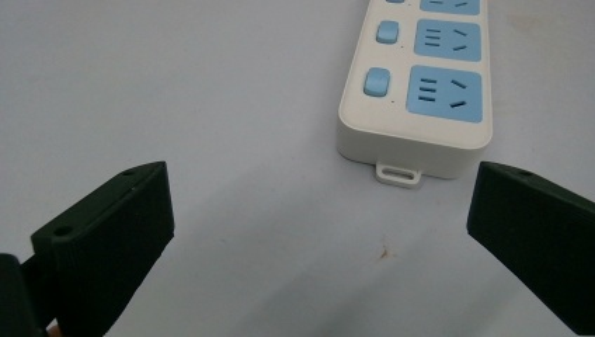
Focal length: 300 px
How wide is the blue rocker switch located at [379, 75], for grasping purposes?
1.1 centimeters.

